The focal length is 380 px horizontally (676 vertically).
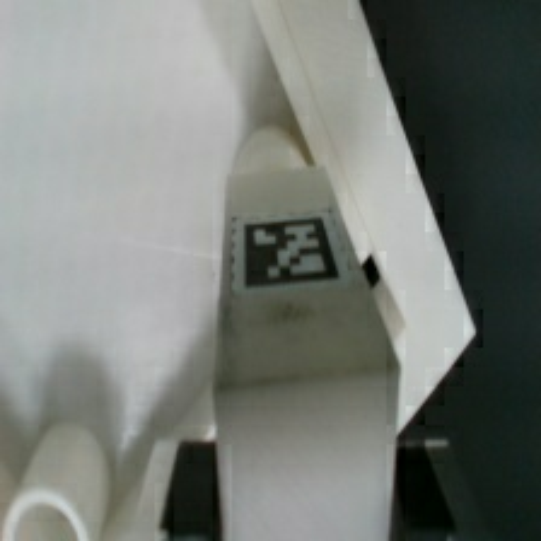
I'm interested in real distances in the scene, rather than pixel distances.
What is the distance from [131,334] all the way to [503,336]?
0.544 feet

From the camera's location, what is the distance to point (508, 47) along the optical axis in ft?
0.497

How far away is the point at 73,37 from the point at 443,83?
0.142 m

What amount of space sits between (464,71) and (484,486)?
0.376 ft

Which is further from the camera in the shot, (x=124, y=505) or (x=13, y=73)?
(x=124, y=505)

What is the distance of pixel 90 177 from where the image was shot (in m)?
0.150

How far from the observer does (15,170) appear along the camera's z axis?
148 mm

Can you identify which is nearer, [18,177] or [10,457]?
[18,177]

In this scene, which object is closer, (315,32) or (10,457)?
(315,32)

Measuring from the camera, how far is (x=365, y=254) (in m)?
0.135

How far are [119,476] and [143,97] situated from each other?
0.096 meters

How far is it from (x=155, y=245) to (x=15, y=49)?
0.063 meters

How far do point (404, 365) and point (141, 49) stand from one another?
0.119 metres

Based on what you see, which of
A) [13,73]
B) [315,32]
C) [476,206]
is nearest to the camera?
[315,32]

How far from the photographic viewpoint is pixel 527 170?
161 mm

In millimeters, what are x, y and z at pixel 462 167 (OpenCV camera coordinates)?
(78, -23, 159)

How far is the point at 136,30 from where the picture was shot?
141 millimetres

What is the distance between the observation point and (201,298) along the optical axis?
16.1 centimetres

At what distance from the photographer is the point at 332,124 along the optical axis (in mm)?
126

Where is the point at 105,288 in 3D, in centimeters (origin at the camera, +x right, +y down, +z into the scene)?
(-7.0, 0.5, 15.8)

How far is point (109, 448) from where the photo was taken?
17.1 cm

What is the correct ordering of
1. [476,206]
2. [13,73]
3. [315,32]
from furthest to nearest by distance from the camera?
[476,206]
[13,73]
[315,32]

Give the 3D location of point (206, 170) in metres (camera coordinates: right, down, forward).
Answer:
(-0.027, -0.022, 0.152)
